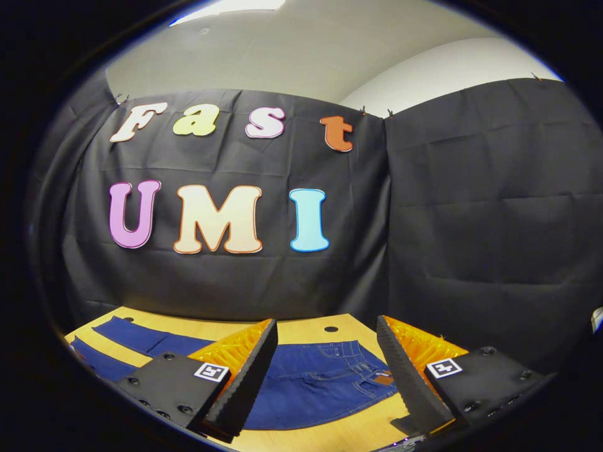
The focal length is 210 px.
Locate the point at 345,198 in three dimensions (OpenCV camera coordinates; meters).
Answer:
(0.206, -0.152, 0.933)

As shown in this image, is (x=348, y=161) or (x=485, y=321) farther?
(x=348, y=161)

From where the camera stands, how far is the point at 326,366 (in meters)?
0.42

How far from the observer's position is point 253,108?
0.95 metres

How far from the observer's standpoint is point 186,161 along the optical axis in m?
0.79

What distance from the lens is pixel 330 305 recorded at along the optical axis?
0.86 metres

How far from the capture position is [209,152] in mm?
828

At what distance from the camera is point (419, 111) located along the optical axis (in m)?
0.91

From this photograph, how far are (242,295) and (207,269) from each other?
0.19 m

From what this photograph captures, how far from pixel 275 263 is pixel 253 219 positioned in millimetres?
221

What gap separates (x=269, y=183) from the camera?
2.843 feet

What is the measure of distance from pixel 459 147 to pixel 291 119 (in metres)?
0.91

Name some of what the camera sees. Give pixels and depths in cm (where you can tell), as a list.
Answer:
- jeans (315, 383): 34.1 cm
- table (358, 433)

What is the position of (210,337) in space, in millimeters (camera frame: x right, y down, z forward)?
(-343, 443, 567)

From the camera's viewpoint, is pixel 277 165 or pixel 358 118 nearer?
pixel 277 165

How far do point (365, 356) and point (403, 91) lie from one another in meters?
2.20

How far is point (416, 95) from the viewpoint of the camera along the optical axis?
116.6 centimetres
